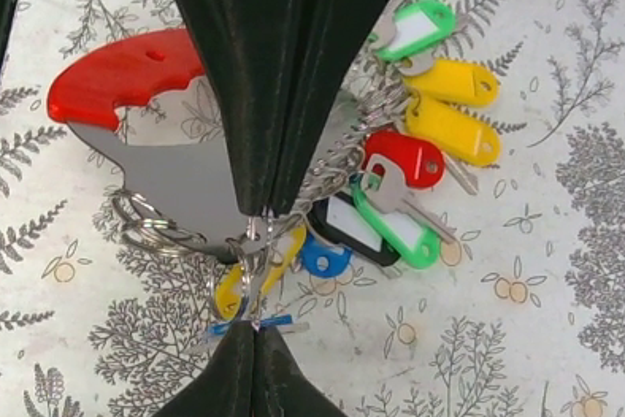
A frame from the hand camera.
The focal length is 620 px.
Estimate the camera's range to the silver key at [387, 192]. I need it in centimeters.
The silver key at [387, 192] sits about 26.2 centimeters away.
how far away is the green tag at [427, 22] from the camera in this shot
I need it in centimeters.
28.4 centimeters, roughly.
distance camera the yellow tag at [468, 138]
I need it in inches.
The depth is 10.9 inches.
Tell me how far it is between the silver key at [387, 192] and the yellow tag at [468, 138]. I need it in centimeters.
I'd say 5.0 centimeters.
